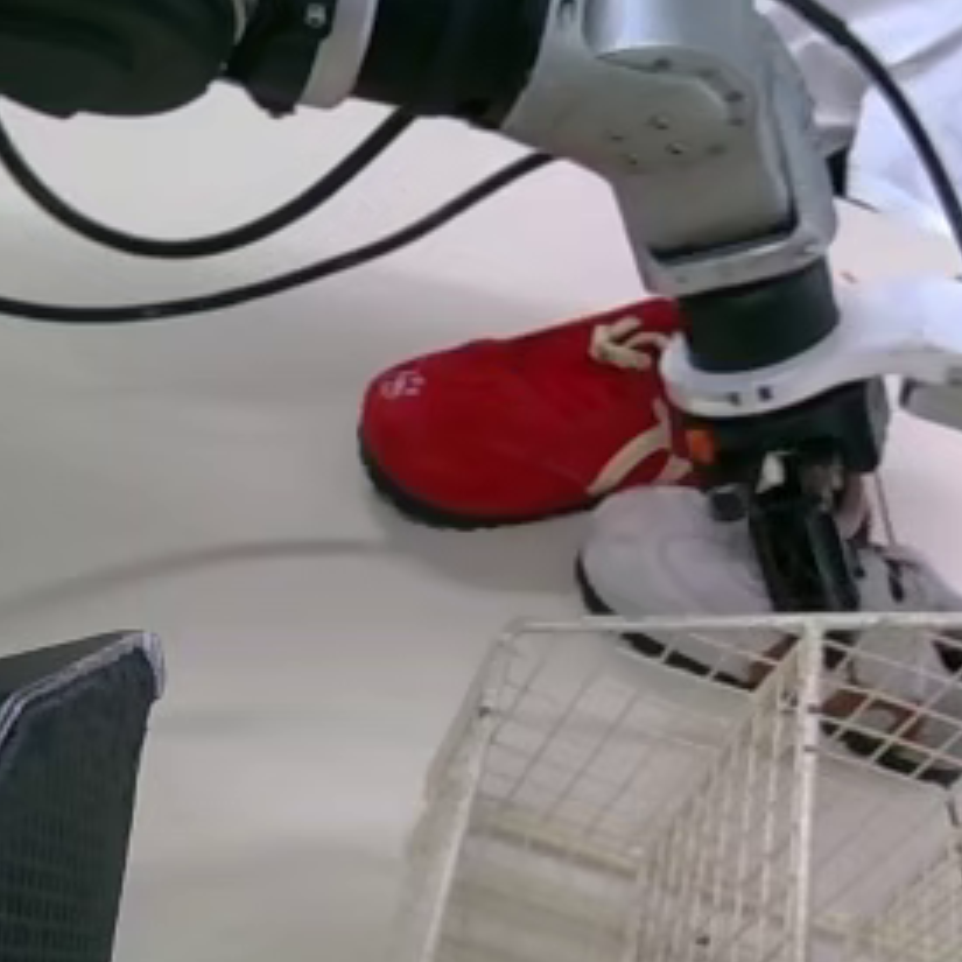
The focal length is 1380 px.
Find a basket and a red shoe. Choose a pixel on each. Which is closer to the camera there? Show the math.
Basket: at (669, 921), depth ≈ 37.3 cm
Red shoe: at (529, 425), depth ≈ 44.1 cm
Depths: 37.3 < 44.1
Answer: basket
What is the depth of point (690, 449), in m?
0.446
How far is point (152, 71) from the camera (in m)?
0.282
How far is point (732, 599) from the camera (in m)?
0.430
